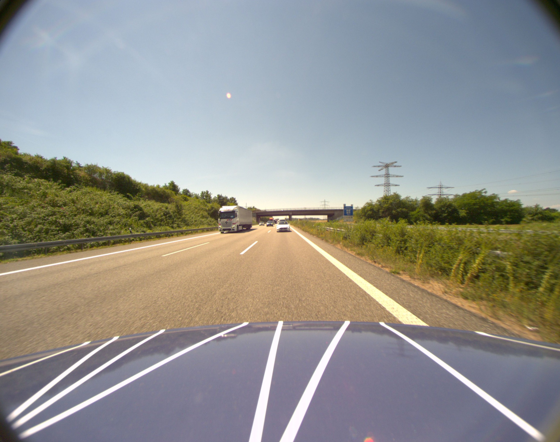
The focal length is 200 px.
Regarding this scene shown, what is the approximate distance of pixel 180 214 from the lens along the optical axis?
1375 inches

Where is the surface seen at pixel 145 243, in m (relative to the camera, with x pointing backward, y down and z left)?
(-17.25, 1.79, 11.87)

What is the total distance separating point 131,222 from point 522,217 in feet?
398

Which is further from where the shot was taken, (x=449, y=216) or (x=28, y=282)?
(x=449, y=216)

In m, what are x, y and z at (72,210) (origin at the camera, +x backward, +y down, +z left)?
(-16.44, -1.06, 17.47)

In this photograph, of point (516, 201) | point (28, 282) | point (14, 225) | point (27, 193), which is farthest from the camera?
point (516, 201)

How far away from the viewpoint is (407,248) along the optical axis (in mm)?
6793

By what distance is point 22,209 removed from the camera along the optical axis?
538 inches

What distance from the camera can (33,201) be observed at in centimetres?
1537

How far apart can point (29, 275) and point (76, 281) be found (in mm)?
2957

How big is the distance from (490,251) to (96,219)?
24981 mm

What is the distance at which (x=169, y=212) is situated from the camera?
3034 centimetres

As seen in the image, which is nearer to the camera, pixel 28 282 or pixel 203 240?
pixel 28 282

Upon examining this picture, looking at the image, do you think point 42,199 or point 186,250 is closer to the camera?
point 186,250

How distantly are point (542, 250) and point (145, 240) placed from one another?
2373 cm

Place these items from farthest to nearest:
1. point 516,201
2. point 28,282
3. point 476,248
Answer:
point 516,201
point 28,282
point 476,248

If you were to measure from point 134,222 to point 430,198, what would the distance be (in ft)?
302

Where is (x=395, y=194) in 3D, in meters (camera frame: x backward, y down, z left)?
(-76.84, -11.02, -44.54)

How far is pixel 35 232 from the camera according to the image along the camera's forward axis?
42.3 feet

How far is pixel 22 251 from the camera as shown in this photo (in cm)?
986

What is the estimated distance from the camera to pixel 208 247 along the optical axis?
13444 mm

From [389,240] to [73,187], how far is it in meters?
29.7

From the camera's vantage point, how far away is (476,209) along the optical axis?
72.1m
